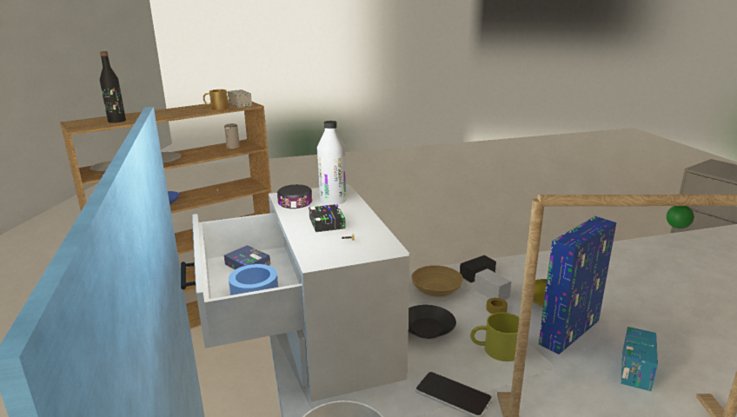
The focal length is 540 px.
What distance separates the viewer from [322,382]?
43.63 inches

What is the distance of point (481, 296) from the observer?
58.56 inches

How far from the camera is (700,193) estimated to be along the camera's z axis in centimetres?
245.7

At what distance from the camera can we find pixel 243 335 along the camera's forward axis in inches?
41.06

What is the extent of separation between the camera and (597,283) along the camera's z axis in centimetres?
129.2

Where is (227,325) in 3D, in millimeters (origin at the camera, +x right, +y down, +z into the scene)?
(-269, 223, 1024)

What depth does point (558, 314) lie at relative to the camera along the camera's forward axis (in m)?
1.221

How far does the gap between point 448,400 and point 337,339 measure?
0.263m

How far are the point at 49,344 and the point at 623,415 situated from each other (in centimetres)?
103.3

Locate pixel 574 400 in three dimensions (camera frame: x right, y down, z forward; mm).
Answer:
(428, 398, 1113)

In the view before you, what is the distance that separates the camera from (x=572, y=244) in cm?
116.1

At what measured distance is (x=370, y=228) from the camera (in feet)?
3.886

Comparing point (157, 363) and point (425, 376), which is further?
point (425, 376)

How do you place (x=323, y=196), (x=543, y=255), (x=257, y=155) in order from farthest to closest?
(x=257, y=155) → (x=543, y=255) → (x=323, y=196)

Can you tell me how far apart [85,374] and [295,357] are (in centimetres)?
66.1

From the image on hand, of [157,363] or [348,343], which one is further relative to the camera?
[348,343]

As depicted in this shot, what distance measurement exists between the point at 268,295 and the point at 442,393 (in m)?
0.421
